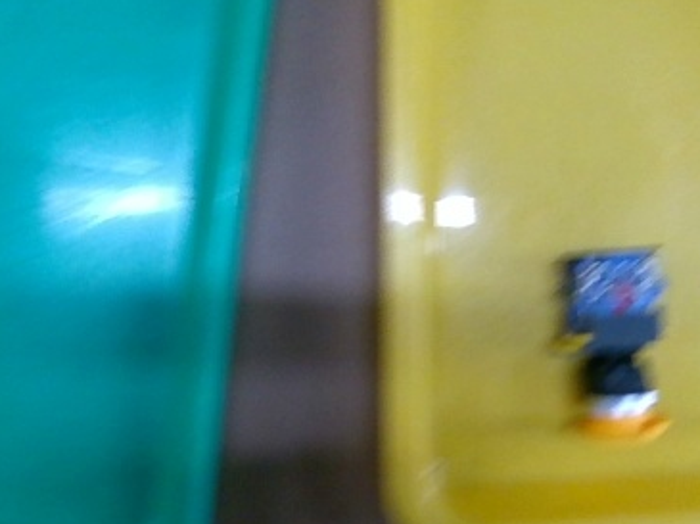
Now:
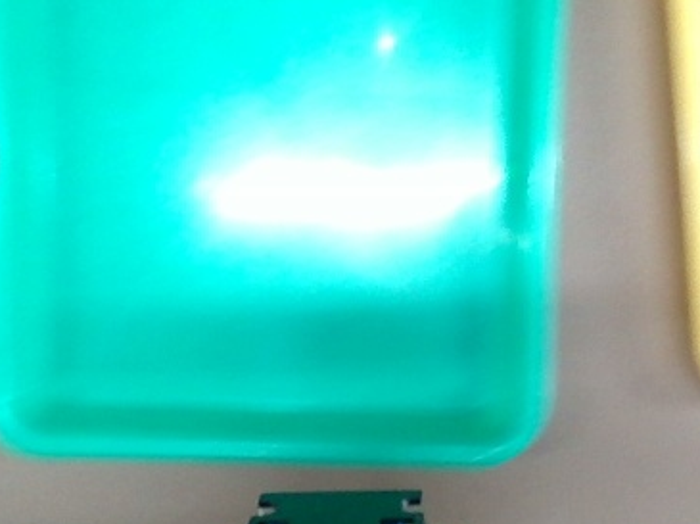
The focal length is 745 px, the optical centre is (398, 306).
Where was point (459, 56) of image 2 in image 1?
[145, 123]
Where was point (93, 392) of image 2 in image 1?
out of view
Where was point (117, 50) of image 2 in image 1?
out of view
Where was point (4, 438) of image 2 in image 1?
out of view
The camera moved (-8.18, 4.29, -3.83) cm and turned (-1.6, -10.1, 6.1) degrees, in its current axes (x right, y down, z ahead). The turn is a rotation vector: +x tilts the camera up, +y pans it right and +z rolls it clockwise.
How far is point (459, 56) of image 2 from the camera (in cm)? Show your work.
In image 1: (145, 123)
Lens distortion: small
Without the rotation = (145, 123) rotated by (1.6, 10.1, -6.1) degrees = (265, 130)
Shift in x = 265 - 459 = -194 px
Pixels from centre = 265 - 398 = -133 px
Depth = (focal length * move right - pixels from centre * move ahead) / shift = (745 * (-8.18) - (-133) * (-3.83)) / (-194) = (-6094.1 - 509.39) / (-194) = -6603.49 / (-194) = 34.0 cm
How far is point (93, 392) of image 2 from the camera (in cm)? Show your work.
In image 1: out of view, so can't triangulate
Depth ~ 34.5 cm
